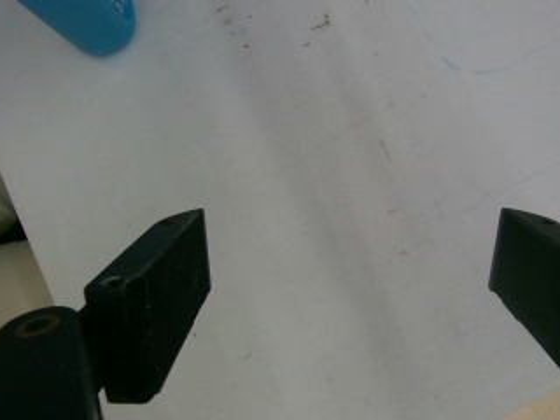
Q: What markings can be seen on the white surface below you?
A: The white surface has small dark specks, scuffs and faint thin lines on it.
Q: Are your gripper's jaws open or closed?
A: My gripper's jaws are open, with a wide gap between them.
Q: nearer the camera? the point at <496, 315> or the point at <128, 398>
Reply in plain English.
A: The point at <128, 398>.
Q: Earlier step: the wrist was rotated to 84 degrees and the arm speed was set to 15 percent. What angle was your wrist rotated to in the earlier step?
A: My wrist was rotated to 84 degrees.
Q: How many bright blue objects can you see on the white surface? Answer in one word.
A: One
